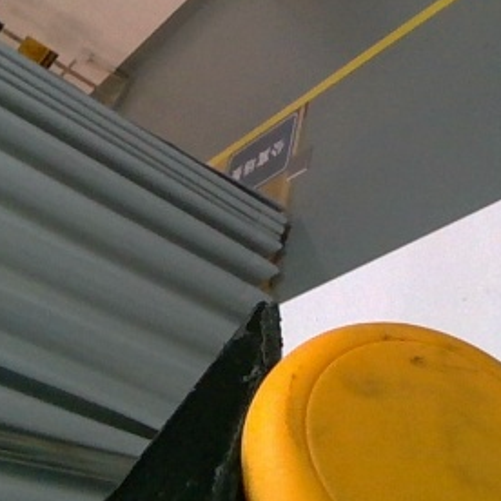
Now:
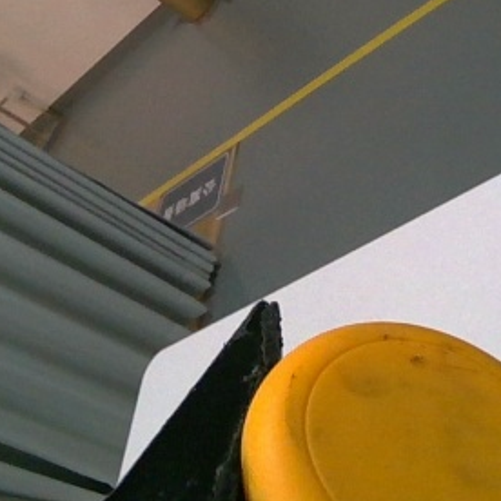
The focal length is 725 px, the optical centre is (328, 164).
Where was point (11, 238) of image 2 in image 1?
[88, 199]
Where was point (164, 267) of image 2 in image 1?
[235, 228]
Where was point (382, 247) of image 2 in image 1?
[495, 215]
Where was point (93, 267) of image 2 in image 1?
[167, 228]
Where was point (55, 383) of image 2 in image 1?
[133, 342]
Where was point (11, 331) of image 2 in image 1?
[90, 290]
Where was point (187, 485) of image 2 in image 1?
on the gripper
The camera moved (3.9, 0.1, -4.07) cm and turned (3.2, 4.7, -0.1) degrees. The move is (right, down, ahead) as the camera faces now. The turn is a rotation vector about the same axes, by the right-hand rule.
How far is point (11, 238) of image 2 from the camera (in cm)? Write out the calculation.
Match in image 1: (88, 199)
Lens distortion: small
Corrected for the turn = (88, 199) rotated by (-3.2, -4.7, 0.1) degrees = (19, 241)
Disparity in x = 19 - 11 = 8 px, too small to triangulate
Depth ≈ 184.4 cm
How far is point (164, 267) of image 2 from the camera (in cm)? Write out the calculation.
Match in image 1: (235, 228)
Lens distortion: small
Corrected for the turn = (235, 228) rotated by (-3.2, -4.7, 0.1) degrees = (173, 270)
Disparity in x = 173 - 164 = 9 px, too small to triangulate
Depth ≈ 219.2 cm
